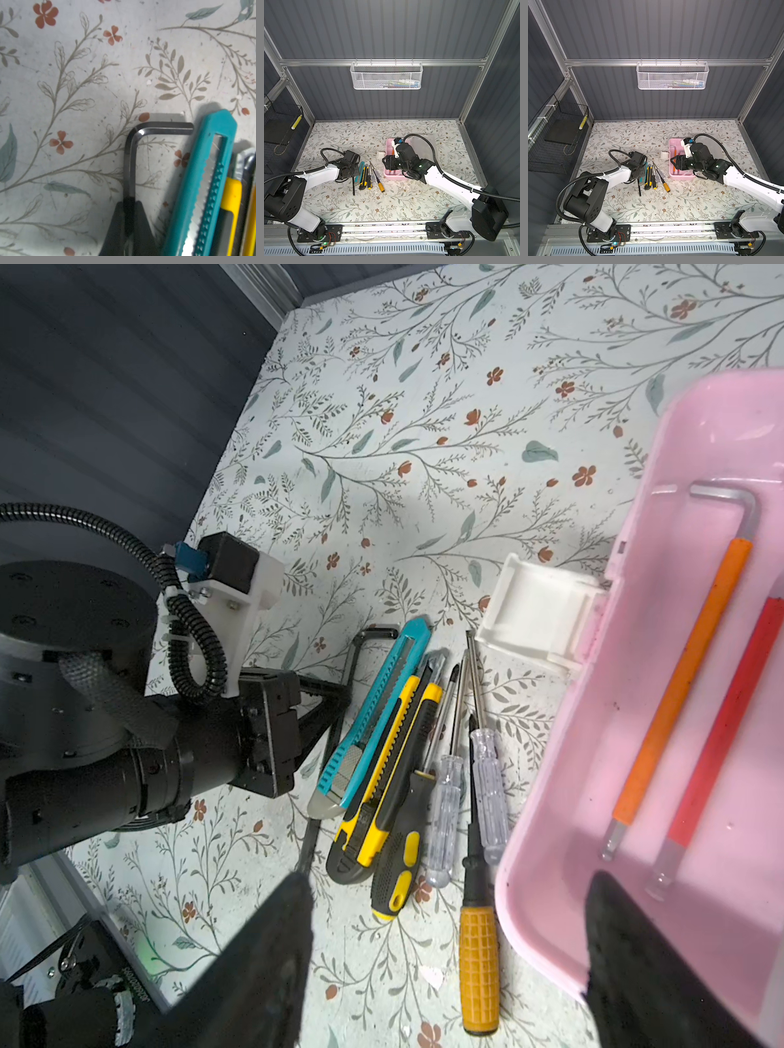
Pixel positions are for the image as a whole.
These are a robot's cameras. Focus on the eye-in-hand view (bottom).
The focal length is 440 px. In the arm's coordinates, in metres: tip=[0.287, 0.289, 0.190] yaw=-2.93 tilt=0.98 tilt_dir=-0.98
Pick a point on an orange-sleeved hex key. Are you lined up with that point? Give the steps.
Orange-sleeved hex key: pixel (686, 671)
Going straight down, the gripper lands at: (601, 868)
Gap right in the image ≈ 0.059 m
Gap up in the image ≈ 0.091 m
Image right, in the arm's axes = (cos(yaw), sin(yaw)) = (cos(-2.93), sin(-2.93)) = (-0.978, -0.210)
Image up, in the arm's axes = (-sin(yaw), cos(yaw)) = (0.210, -0.978)
Move = gap right × image right + gap up × image up = 0.059 × (-0.978, -0.210) + 0.091 × (0.210, -0.978) = (-0.039, -0.101) m
New position = tip + move = (0.287, 0.289) + (-0.039, -0.101) = (0.248, 0.188) m
Length of the move = √((-0.039)² + (-0.101)²) = 0.108 m
Lined up (within 0.02 m)? 0.108 ≥ 0.02, so no
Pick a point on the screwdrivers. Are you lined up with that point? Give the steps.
Screwdrivers: pixel (479, 932)
Going straight down, the gripper lands at: (601, 868)
Gap right in the image ≈ -0.067 m
Gap up in the image ≈ -0.031 m
Image right, in the arm's axes = (cos(yaw), sin(yaw)) = (cos(-2.93), sin(-2.93)) = (-0.978, -0.210)
Image up, in the arm's axes = (-sin(yaw), cos(yaw)) = (0.210, -0.978)
Move = gap right × image right + gap up × image up = -0.067 × (-0.978, -0.210) + (-0.031) × (0.210, -0.978) = (0.059, 0.044) m
New position = tip + move = (0.287, 0.289) + (0.059, 0.044) = (0.346, 0.333) m
Length of the move = √(0.059² + 0.044²) = 0.074 m
Lined up (within 0.02 m)? 0.074 ≥ 0.02, so no
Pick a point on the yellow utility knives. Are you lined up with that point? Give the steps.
Yellow utility knives: pixel (387, 766)
Going straight down, the gripper lands at: (601, 868)
Gap right in the image ≈ -0.137 m
Gap up in the image ≈ 0.060 m
Image right, in the arm's axes = (cos(yaw), sin(yaw)) = (cos(-2.93), sin(-2.93)) = (-0.978, -0.210)
Image up, in the arm's axes = (-sin(yaw), cos(yaw)) = (0.210, -0.978)
Move = gap right × image right + gap up × image up = -0.137 × (-0.978, -0.210) + 0.060 × (0.210, -0.978) = (0.147, -0.030) m
New position = tip + move = (0.287, 0.289) + (0.147, -0.030) = (0.434, 0.259) m
Length of the move = √(0.147² + (-0.030)²) = 0.150 m
Lined up (within 0.02 m)? 0.150 ≥ 0.02, so no
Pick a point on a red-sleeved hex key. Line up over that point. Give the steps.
Red-sleeved hex key: pixel (727, 712)
Going straight down, the gripper lands at: (601, 868)
Gap right in the image ≈ 0.074 m
Gap up in the image ≈ 0.068 m
Image right, in the arm's axes = (cos(yaw), sin(yaw)) = (cos(-2.93), sin(-2.93)) = (-0.978, -0.210)
Image up, in the arm's axes = (-sin(yaw), cos(yaw)) = (0.210, -0.978)
Move = gap right × image right + gap up × image up = 0.074 × (-0.978, -0.210) + 0.068 × (0.210, -0.978) = (-0.058, -0.082) m
New position = tip + move = (0.287, 0.289) + (-0.058, -0.082) = (0.229, 0.207) m
Length of the move = √((-0.058)² + (-0.082)²) = 0.100 m
Lined up already (within 0.02 m)? 0.100 ≥ 0.02, so no
